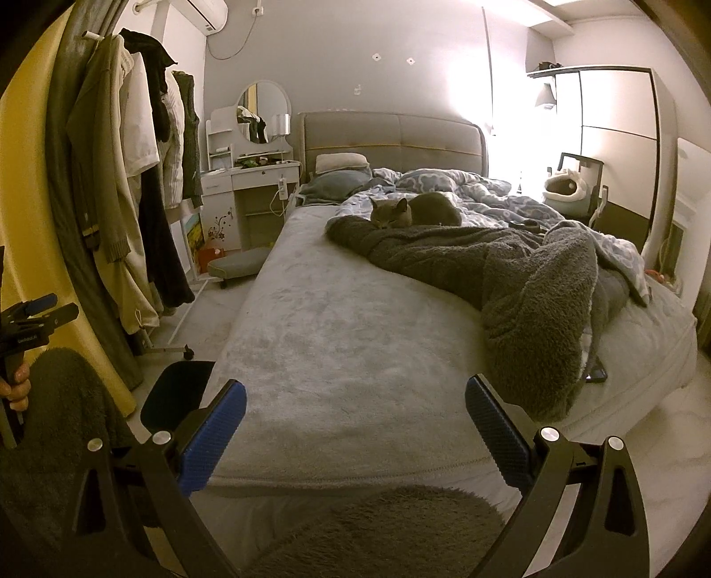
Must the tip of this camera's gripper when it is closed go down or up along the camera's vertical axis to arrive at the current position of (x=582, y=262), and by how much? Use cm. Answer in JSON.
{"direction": "up", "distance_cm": 8.8}

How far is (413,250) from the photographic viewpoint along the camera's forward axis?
587mm

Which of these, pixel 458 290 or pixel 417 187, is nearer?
pixel 458 290

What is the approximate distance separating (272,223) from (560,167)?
239.2 centimetres

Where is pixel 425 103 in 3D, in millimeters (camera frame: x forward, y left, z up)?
(1786, -574, 1629)

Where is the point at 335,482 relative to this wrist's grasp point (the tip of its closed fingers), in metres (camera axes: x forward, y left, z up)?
(0.102, 0.021, -0.148)

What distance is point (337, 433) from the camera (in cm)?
26.8

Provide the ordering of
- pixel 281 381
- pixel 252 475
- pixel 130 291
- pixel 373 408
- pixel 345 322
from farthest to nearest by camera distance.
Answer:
pixel 130 291 → pixel 345 322 → pixel 281 381 → pixel 373 408 → pixel 252 475

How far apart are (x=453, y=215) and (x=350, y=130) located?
4.696ft

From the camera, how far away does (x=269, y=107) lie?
1653mm

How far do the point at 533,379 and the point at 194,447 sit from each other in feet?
0.964

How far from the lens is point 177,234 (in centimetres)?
135.4

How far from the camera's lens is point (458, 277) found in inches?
18.94

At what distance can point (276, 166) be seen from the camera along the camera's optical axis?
165.1 cm

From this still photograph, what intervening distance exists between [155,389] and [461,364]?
25.33 inches

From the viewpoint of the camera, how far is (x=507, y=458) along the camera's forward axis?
7.0cm

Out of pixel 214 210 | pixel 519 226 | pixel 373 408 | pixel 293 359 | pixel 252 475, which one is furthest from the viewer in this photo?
pixel 214 210

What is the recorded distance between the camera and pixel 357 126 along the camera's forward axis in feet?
5.682

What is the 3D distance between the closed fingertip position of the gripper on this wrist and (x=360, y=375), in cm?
21.6

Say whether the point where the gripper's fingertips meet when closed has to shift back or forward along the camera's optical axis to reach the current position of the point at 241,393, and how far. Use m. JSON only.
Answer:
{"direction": "back", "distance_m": 0.022}

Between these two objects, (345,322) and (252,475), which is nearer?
(252,475)

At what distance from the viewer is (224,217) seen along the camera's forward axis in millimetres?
1746

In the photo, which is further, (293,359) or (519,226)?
(519,226)

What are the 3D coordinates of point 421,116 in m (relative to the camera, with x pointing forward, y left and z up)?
(1.774, -0.519, 1.459)

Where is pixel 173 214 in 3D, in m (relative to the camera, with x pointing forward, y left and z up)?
(1.146, 0.954, 0.444)

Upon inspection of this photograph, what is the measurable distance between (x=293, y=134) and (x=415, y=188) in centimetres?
102.1

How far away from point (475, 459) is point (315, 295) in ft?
1.301
